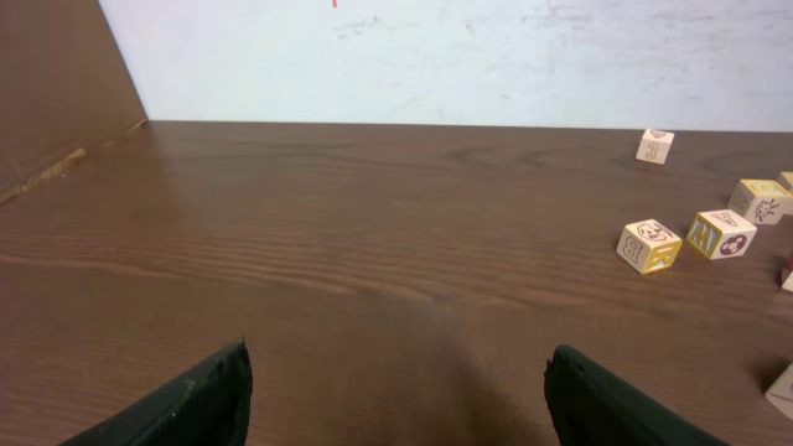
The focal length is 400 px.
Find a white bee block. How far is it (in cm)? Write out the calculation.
Pixel: (657, 140)
Edge pixels: (650, 161), (660, 131)
Apparent span = √((660 − 650)² + (161 − 131)²) = 32 px
Physical span ≈ 3.4 cm
Depth = focal length × physical span ÷ apparent span = 400 × 3.4 ÷ 32 = 42.5 cm
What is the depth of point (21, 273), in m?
0.37
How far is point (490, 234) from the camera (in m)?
0.38
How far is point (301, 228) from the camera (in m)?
0.40
